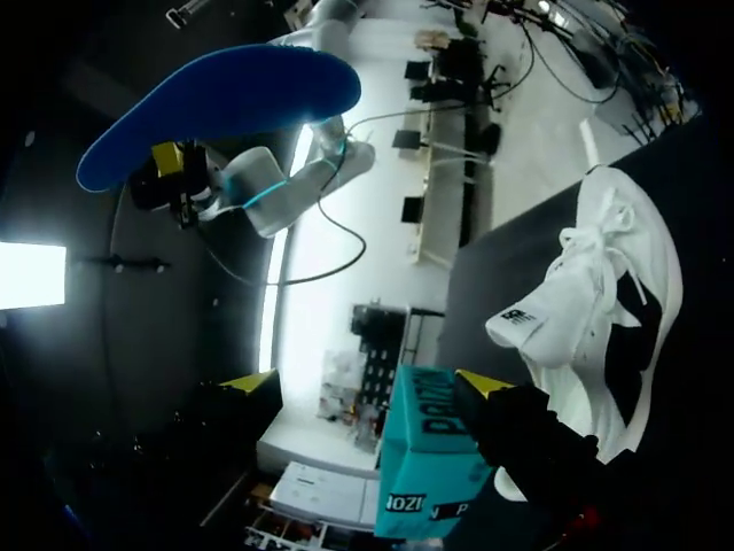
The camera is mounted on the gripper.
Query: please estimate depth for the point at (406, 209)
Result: Roughly 284.4 centimetres from the viewpoint.
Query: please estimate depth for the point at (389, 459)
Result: Roughly 56.6 centimetres from the viewpoint.
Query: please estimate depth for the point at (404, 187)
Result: Roughly 313.2 centimetres from the viewpoint.
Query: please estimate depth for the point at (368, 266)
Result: Roughly 319.5 centimetres from the viewpoint.
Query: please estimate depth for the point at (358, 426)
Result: Roughly 310.2 centimetres from the viewpoint.
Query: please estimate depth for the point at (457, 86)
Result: Roughly 209.8 centimetres from the viewpoint.
